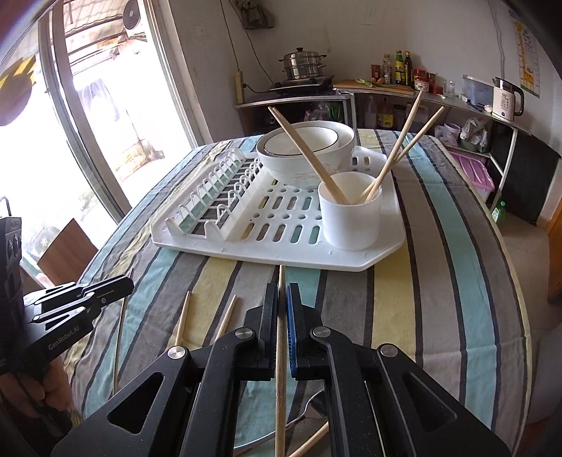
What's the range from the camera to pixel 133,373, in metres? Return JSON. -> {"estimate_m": 0.170}
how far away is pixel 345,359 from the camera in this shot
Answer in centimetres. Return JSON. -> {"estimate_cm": 6.2}
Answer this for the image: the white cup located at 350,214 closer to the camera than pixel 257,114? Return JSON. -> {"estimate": true}
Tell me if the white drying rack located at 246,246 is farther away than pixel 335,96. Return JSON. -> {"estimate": false}
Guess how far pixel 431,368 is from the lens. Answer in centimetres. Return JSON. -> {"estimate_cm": 12.9}
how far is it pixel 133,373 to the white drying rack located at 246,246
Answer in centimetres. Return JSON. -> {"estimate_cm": 21.8}
